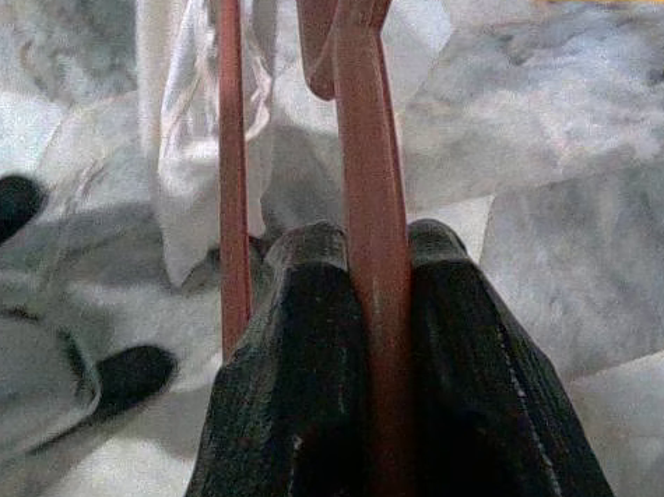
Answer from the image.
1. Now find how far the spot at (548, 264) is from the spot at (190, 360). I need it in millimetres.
The distance is about 546 mm.
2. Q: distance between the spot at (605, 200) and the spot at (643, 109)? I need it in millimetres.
Straight line: 206 mm.
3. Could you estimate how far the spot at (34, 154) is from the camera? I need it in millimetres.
Estimated at 762 mm.
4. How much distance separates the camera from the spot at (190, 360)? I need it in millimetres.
Somewhere near 734 mm.
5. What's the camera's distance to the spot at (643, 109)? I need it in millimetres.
The camera is 969 mm from the spot at (643, 109).
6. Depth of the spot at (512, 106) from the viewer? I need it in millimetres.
About 922 mm.
